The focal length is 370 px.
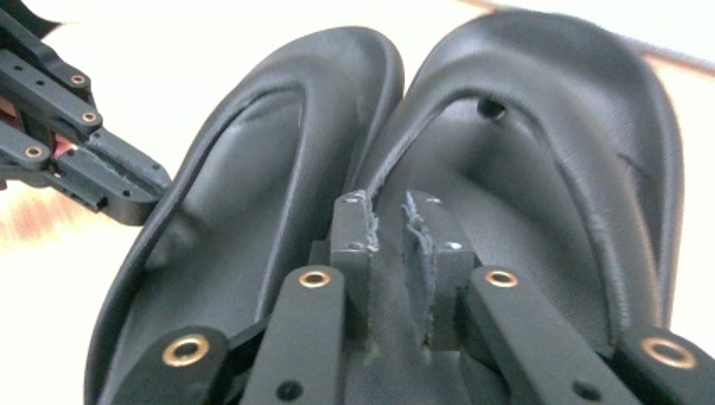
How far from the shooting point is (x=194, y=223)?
16.4cm

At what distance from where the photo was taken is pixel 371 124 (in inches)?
6.58

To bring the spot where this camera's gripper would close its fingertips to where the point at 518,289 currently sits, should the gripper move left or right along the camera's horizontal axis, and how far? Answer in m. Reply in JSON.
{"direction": "right", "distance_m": 0.021}

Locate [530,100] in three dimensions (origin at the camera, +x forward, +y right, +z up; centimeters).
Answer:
(11.6, 5.5, 3.2)

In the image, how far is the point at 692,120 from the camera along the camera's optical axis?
0.152 metres

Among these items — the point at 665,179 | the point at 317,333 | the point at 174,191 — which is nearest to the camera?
the point at 317,333

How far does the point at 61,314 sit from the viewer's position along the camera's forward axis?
214 millimetres

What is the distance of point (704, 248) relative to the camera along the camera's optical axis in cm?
13.2

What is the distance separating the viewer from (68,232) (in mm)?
243

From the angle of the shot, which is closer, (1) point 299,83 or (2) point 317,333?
(2) point 317,333

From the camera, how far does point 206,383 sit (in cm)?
5.0

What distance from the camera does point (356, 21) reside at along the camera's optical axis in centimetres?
24.3

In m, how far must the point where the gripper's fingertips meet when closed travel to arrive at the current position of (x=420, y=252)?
0.028

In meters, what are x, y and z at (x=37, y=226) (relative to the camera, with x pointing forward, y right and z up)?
(0.255, -0.224, -0.017)

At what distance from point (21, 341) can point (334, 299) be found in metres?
0.252

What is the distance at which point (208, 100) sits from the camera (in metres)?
0.256

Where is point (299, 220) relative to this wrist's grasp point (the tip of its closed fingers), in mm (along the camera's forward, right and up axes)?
(16, -29, 0)

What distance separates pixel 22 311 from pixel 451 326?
0.272 metres

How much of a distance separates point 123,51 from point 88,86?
18.2 cm

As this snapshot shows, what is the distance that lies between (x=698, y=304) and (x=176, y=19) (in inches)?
15.29

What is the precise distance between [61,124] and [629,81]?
0.811ft

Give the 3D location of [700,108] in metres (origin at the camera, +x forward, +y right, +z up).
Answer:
(0.153, 0.144, 0.039)

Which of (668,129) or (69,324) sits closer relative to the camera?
(668,129)

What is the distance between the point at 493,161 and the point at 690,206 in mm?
74

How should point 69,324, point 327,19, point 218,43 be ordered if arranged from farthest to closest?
point 218,43, point 327,19, point 69,324

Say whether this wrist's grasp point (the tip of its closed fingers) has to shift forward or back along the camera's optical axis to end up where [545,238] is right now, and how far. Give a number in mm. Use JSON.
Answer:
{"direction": "forward", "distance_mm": 26}

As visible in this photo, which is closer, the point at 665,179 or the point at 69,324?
the point at 665,179
